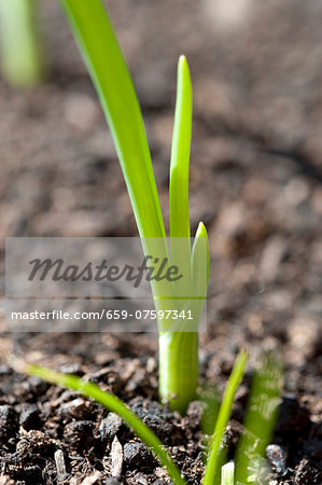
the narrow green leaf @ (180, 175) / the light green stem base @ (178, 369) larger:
the narrow green leaf
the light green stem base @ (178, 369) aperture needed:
8 millimeters
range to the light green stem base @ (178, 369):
173 millimeters
